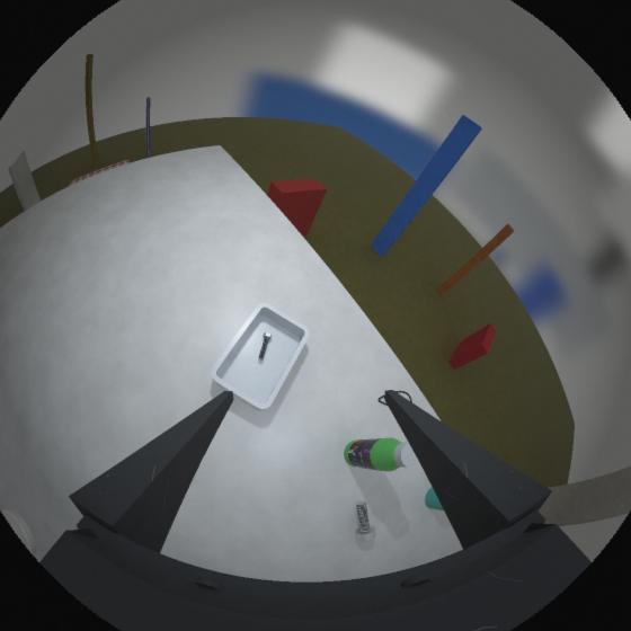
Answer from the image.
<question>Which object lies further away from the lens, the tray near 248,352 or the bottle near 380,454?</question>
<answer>That would be the tray.</answer>
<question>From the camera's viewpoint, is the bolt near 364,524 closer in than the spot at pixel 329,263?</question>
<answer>yes</answer>
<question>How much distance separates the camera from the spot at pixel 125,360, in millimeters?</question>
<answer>About 259 mm.</answer>
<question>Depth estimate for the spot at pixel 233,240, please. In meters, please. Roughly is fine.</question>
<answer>Estimated at 0.44 m.</answer>
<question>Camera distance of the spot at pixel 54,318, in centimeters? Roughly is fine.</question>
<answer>22 cm or so.</answer>
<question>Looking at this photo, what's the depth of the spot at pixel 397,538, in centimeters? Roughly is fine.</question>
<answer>25 cm or so.</answer>
